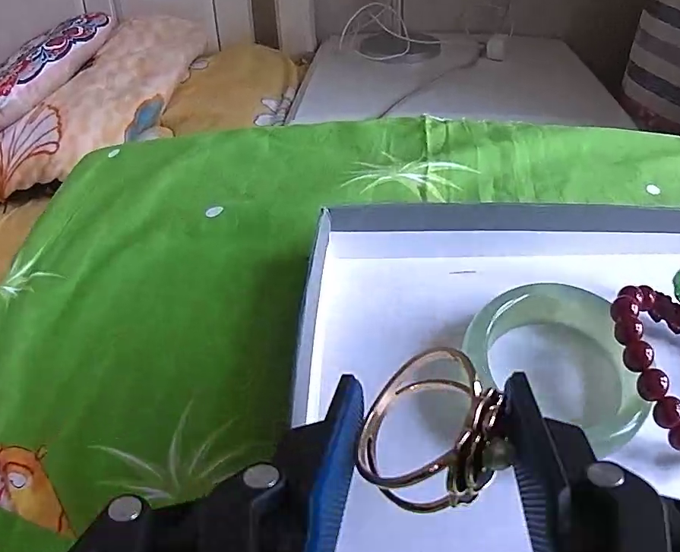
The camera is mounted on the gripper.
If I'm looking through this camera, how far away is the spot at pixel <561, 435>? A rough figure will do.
8 centimetres
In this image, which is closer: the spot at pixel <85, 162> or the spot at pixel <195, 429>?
The spot at pixel <195, 429>
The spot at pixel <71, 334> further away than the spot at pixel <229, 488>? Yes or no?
Yes
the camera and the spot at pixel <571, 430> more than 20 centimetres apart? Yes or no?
No
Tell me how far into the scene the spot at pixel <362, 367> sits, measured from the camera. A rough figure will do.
18 centimetres
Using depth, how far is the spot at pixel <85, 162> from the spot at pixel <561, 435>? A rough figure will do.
38 centimetres
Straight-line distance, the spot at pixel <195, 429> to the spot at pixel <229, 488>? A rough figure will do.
11 centimetres
